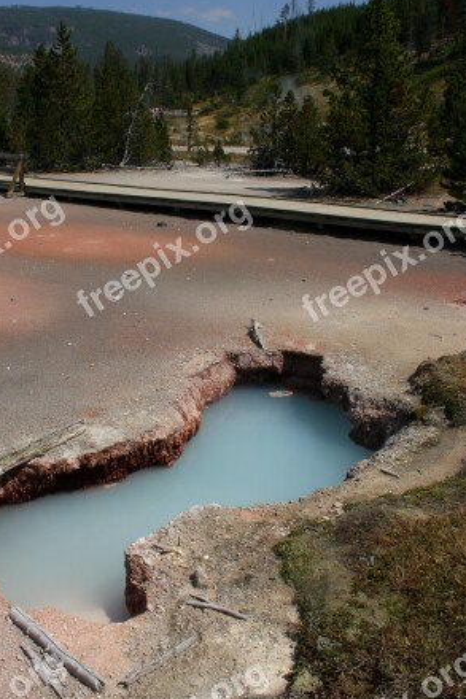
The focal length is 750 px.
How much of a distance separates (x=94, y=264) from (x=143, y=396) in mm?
6771

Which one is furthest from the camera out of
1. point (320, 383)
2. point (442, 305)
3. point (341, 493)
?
point (442, 305)

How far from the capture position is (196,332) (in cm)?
948

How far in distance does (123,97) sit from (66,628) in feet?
103

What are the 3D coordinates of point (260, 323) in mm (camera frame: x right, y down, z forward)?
(350, -344, 9799)

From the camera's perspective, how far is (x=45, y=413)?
710 cm

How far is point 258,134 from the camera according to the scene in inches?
1306

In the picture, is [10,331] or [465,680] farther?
[10,331]

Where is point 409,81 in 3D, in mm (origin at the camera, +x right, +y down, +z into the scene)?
(4957, -7528, 20990)

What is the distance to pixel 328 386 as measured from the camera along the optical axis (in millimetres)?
8157

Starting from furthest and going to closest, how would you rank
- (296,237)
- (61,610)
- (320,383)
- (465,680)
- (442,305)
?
(296,237)
(442,305)
(320,383)
(61,610)
(465,680)

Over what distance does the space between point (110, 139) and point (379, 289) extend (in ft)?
78.4

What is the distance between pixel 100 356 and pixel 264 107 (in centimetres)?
5729

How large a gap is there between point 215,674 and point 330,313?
6.81m

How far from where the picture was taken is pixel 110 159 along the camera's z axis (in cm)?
3299

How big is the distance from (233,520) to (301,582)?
3.11 feet

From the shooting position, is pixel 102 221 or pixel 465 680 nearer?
pixel 465 680

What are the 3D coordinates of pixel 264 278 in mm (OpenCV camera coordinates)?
(526, -1177, 12481)

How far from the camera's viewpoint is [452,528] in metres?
4.97

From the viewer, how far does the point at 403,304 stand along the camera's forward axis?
10921 mm

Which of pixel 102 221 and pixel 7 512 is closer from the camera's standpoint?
pixel 7 512

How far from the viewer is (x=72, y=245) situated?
51.2 feet

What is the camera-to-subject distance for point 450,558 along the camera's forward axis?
4.65 meters
